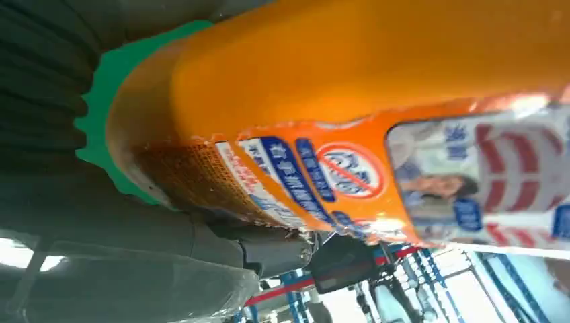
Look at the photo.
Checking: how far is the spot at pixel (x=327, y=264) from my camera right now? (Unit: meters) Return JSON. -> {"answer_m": 1.96}
